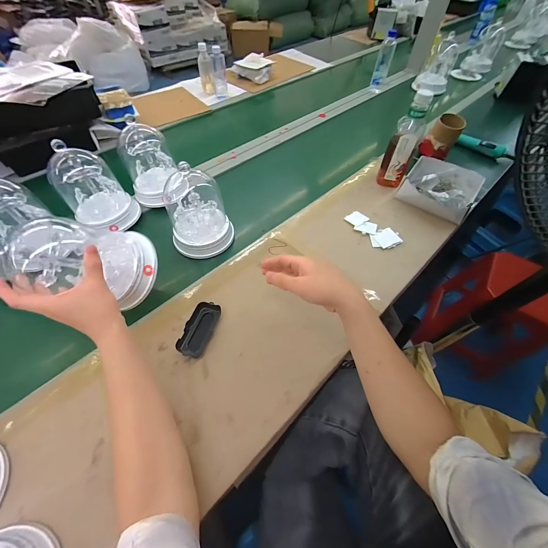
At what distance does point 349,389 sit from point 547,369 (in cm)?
128.2

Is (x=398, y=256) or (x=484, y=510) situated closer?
(x=484, y=510)

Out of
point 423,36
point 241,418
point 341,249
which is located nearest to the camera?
point 241,418

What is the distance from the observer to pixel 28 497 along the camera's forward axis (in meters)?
0.362

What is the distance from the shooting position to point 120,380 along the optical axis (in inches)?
13.42

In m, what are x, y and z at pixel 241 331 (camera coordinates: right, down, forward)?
(-0.065, 0.115, 0.505)

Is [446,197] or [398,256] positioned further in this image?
[446,197]

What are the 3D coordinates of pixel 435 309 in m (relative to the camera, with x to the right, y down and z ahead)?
(0.775, 0.172, 1.216)

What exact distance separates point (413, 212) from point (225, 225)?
529 mm

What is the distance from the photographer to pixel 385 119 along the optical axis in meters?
1.582

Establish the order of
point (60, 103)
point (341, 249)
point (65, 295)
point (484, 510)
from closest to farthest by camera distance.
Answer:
point (484, 510) < point (65, 295) < point (341, 249) < point (60, 103)

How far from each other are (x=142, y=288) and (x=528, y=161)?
585 mm

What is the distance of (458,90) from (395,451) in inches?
78.97

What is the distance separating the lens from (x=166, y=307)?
0.548 m

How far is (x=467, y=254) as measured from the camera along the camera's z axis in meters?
1.355

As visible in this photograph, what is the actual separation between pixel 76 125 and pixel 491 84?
6.427ft

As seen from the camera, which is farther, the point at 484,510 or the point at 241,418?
the point at 241,418

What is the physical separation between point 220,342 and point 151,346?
13.3cm

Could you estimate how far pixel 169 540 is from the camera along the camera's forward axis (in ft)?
0.842

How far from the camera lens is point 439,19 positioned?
4.019 ft

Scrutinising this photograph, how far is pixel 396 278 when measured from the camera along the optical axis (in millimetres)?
600

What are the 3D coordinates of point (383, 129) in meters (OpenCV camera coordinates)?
(0.708, -0.930, 1.628)

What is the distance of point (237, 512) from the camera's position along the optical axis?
2.707 feet
